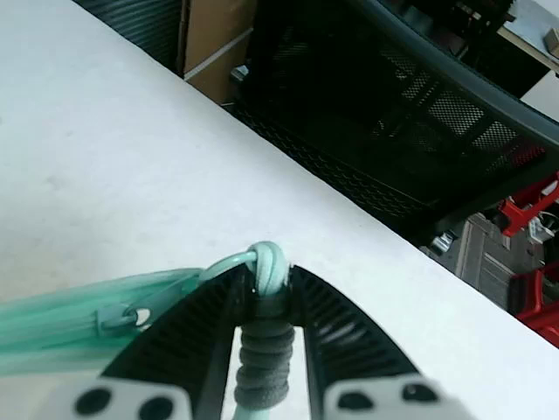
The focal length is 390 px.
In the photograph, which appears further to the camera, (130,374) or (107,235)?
(107,235)

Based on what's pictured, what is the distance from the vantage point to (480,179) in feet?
1.724

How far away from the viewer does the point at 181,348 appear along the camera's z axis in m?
0.093

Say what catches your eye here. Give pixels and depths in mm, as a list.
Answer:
- zip slider (118, 318): 145 mm

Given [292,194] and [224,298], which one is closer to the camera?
[224,298]

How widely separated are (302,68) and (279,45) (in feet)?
0.145

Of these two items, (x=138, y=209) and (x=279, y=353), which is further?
(x=138, y=209)

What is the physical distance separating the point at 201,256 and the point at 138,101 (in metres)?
0.217

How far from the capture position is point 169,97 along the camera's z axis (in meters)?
0.491

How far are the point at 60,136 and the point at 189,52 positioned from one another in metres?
0.998

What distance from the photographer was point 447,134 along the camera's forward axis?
0.491 m

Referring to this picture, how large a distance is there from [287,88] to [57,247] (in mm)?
373

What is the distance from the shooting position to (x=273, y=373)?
137mm

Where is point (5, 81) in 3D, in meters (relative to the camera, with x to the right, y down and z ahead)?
(-0.296, -0.134, 0.411)

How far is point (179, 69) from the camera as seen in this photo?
1.295 meters

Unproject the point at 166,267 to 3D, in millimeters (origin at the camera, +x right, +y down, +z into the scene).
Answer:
(-111, 52, 360)

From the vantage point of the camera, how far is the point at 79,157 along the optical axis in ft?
1.290

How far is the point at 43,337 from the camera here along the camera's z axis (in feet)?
0.444
